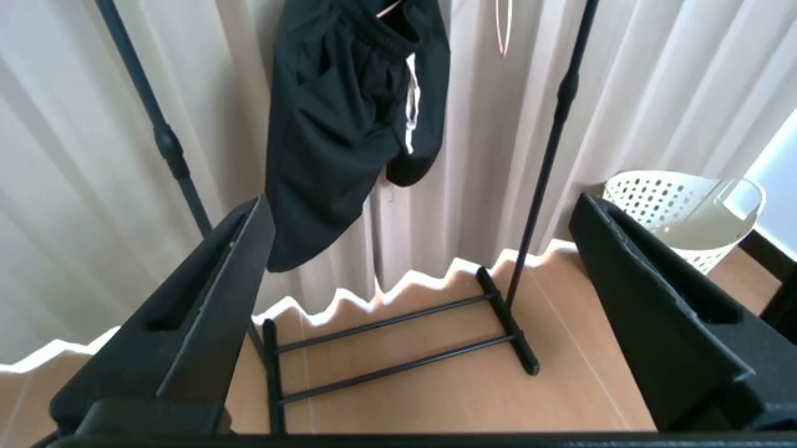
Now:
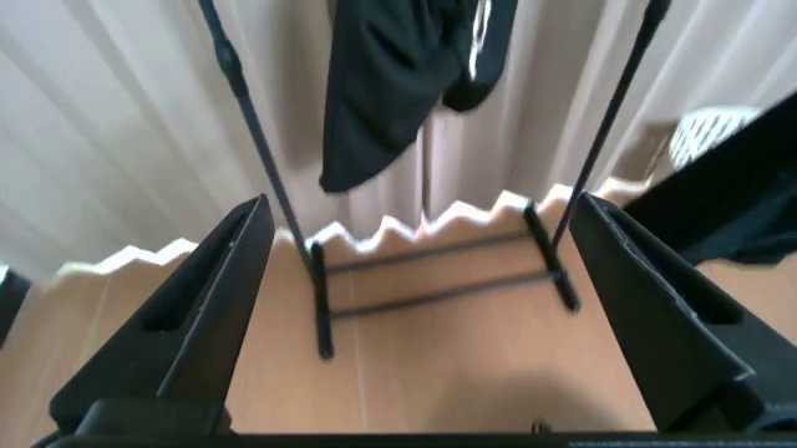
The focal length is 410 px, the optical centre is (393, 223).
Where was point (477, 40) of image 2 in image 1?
[410, 121]
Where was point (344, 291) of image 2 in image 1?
[298, 371]
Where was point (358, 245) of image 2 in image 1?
[311, 320]
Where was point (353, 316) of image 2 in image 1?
[307, 398]
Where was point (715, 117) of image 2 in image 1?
[635, 180]
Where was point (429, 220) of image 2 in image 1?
[383, 290]
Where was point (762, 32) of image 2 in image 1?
[660, 108]
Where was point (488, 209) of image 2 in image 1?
[442, 276]
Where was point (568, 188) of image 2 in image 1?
[514, 251]
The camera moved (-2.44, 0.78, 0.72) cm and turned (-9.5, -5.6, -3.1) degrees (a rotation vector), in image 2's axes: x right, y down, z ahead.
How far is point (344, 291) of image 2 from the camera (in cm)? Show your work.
Same point in image 1: (298, 371)
Lens distortion: small
Corrected for the turn = (298, 371) rotated by (9.5, 5.6, 3.1) degrees = (337, 292)
Parallax in x = 337 - 344 = -7 px, too small to triangulate
Estimated depth ~ 132.2 cm
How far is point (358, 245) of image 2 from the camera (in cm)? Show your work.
Same point in image 1: (311, 320)
Lens distortion: small
Corrected for the turn = (311, 320) rotated by (9.5, 5.6, 3.1) degrees = (350, 246)
Parallax in x = 350 - 358 = -8 px, too small to triangulate
Estimated depth ~ 142.3 cm
